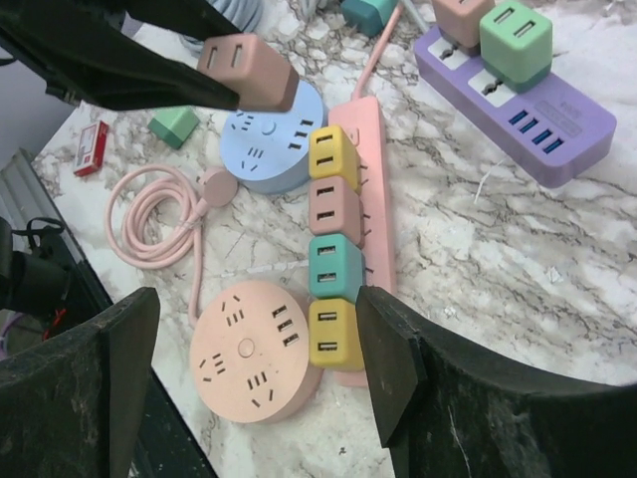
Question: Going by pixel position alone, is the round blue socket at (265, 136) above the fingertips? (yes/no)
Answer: yes

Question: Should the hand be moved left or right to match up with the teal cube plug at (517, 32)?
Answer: right

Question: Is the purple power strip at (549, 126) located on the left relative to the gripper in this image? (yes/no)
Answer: no

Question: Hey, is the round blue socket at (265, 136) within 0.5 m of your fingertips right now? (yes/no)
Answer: yes

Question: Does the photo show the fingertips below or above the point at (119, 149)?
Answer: below

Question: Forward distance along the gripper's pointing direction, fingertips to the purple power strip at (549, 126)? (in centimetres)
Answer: 15.3 cm

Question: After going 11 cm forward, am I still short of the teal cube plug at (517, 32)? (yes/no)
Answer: yes

